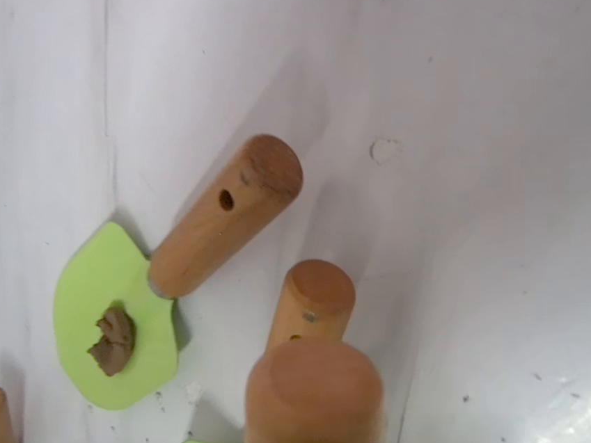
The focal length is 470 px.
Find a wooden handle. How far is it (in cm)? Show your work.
Location: (257, 186)
Edges: (199, 196), (246, 243)
Apparent span = √((246 - 199)² + (243 - 196)²) = 66 px
Actual span ≈ 2.1 cm
Distance = focal length × actual span / apparent span = 470 × 2.1 / 66 = 15.0 cm
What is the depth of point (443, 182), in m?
0.146
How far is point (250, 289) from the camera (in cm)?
19.0
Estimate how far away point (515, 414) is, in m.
0.147
